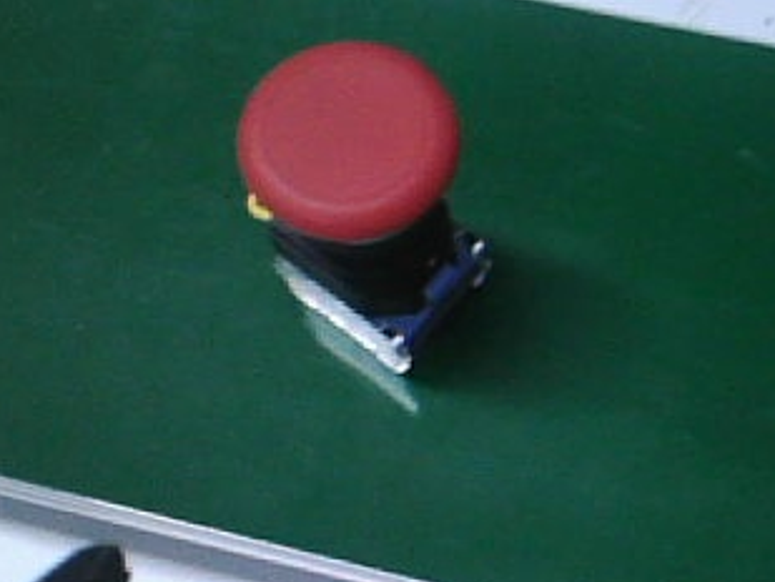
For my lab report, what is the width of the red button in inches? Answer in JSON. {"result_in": 1.4}
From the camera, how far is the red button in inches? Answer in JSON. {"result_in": 8.2}
